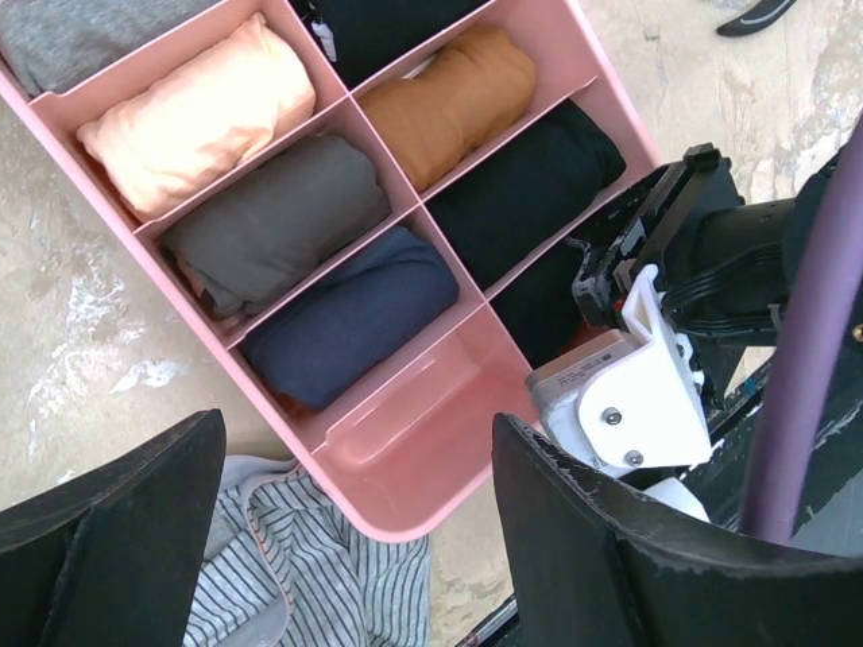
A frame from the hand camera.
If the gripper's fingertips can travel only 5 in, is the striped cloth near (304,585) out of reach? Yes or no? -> yes
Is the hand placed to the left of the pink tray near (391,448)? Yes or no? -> yes
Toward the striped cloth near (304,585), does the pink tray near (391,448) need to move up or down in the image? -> down
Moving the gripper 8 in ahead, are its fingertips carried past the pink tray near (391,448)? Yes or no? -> yes
